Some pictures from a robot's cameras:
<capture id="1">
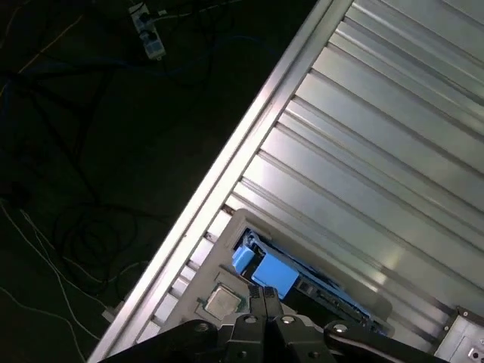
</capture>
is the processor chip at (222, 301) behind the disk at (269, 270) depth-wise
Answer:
Yes
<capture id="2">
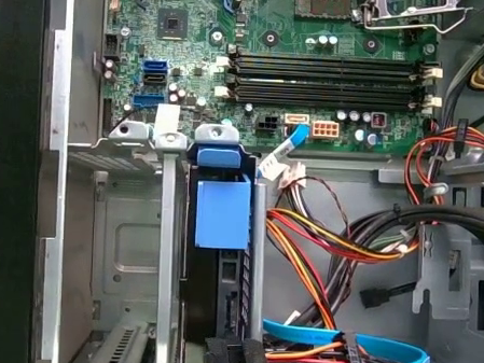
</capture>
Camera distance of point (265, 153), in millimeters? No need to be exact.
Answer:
Seen from the camera, point (265, 153) lies at a depth of 323 millimetres.
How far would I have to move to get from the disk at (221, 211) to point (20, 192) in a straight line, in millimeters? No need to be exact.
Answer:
Measured in 3D, the distance from the disk at (221, 211) to point (20, 192) is 74 millimetres.
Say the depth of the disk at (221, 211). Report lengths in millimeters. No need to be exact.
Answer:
From the lens, the disk at (221, 211) is about 169 millimetres away.
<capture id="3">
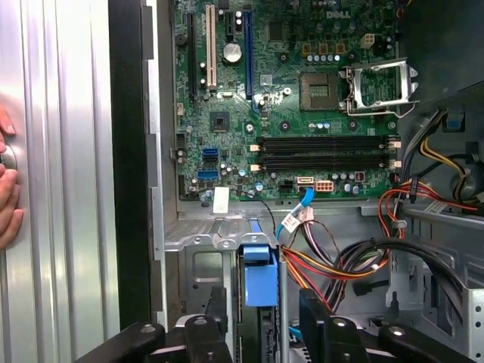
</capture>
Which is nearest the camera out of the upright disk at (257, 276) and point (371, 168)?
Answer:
In the comparison between the upright disk at (257, 276) and point (371, 168), the closer to the camera is the upright disk at (257, 276).
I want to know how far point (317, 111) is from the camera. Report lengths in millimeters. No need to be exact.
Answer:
The camera sees point (317, 111) at a depth of 329 millimetres.
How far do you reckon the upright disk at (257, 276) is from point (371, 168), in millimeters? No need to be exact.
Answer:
The straight-line distance between the upright disk at (257, 276) and point (371, 168) is 207 millimetres.
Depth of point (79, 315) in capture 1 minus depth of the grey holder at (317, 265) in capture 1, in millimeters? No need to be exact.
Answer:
Point (79, 315) in capture 1 is farther from the camera than the grey holder at (317, 265) in capture 1 by 837 millimetres.
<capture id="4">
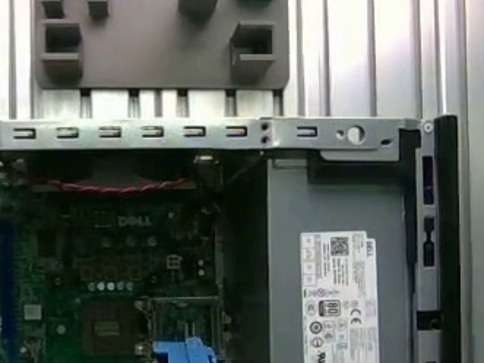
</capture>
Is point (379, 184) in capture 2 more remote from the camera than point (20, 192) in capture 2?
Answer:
Yes
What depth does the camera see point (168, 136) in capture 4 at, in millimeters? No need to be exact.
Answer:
The range from the camera to point (168, 136) in capture 4 is 302 millimetres.
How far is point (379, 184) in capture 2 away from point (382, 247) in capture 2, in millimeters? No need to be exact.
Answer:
Measured in 3D, the distance from point (379, 184) in capture 2 to point (382, 247) in capture 2 is 60 millimetres.
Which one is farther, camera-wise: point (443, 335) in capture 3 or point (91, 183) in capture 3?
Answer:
Of point (443, 335) in capture 3 and point (91, 183) in capture 3, the one farther from the camera is point (91, 183) in capture 3.
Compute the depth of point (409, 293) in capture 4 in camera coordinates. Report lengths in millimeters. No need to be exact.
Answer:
Point (409, 293) in capture 4 lies at roughly 332 millimetres from the camera.
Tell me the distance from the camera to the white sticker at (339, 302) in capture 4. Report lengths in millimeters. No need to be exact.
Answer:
Measured from the camera, the white sticker at (339, 302) in capture 4 is 325 millimetres away.
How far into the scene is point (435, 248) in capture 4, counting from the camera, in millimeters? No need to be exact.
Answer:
From the lens, point (435, 248) in capture 4 is about 328 millimetres away.
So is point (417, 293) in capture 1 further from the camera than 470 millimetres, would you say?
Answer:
No
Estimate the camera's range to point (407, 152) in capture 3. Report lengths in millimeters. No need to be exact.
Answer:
Point (407, 152) in capture 3 appears at a camera distance of 322 millimetres.
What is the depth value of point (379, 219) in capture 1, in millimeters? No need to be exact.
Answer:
Point (379, 219) in capture 1 appears at a camera distance of 360 millimetres.
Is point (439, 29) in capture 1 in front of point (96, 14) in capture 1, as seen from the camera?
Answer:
Yes
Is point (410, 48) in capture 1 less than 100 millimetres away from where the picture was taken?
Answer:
No
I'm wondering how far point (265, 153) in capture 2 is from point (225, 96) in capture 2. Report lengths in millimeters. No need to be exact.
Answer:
Straight-line distance, point (225, 96) in capture 2 to point (265, 153) in capture 2: 53 millimetres.
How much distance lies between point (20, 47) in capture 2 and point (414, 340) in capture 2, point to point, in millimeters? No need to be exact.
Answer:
Taking depth into account, point (20, 47) in capture 2 and point (414, 340) in capture 2 are 334 millimetres apart.
